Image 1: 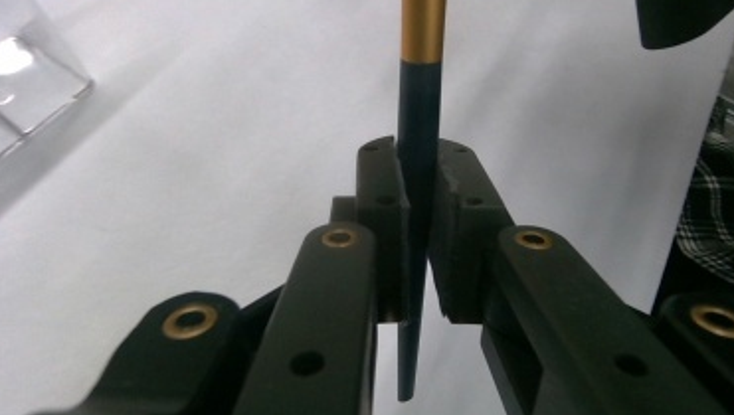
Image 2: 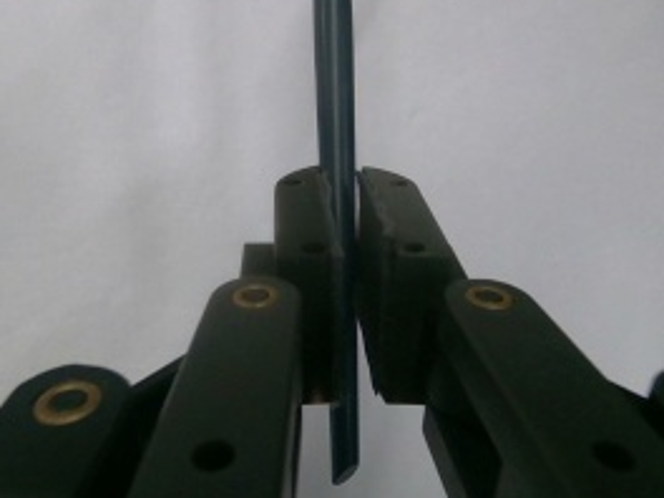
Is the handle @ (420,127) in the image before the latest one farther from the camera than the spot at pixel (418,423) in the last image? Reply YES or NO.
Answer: NO
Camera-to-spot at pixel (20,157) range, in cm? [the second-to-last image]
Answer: 21.0 cm
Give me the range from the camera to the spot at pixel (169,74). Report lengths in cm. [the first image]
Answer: 23.8 cm
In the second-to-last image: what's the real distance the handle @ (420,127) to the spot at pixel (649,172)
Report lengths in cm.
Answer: 20.4 cm
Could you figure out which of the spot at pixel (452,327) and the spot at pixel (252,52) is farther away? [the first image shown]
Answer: the spot at pixel (252,52)
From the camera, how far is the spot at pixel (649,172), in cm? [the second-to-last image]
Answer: 23.1 cm
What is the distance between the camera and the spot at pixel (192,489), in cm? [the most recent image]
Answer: 4.9 cm
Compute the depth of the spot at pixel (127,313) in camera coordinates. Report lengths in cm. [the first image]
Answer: 18.1 cm
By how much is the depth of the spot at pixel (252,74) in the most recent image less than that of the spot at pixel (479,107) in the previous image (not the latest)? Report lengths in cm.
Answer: 6.5 cm
